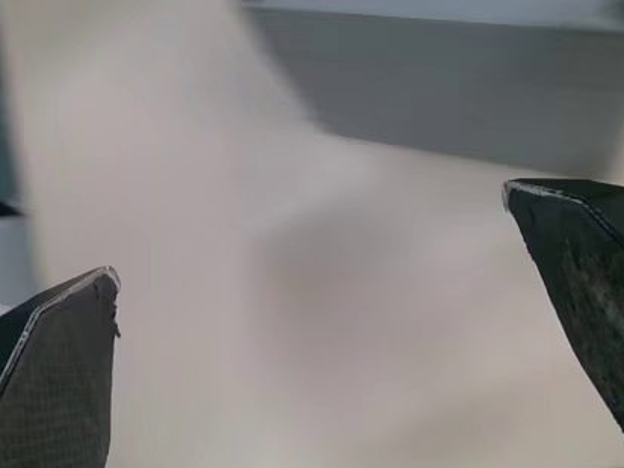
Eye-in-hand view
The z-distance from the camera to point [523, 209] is 10.3 cm.
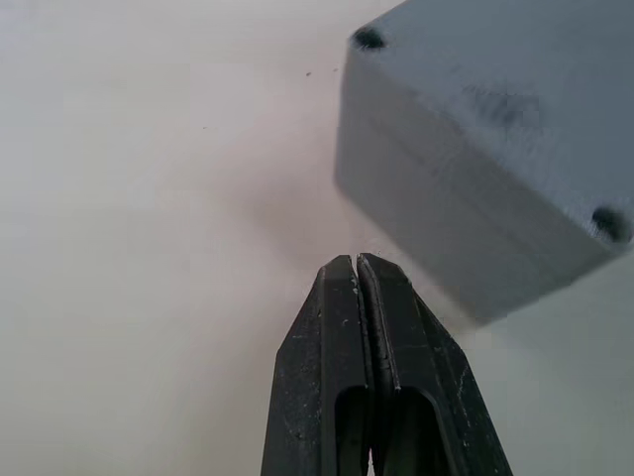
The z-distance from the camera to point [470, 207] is 8.8 cm.
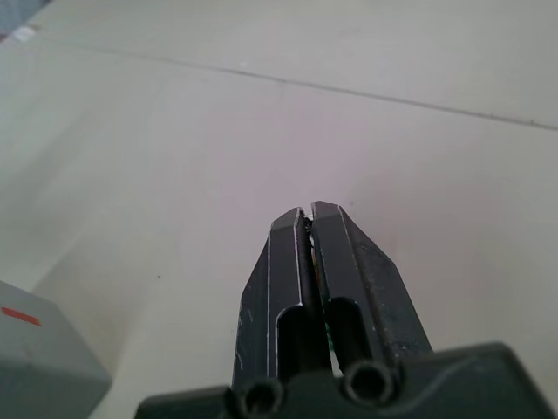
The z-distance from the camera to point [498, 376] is 4.4 cm.
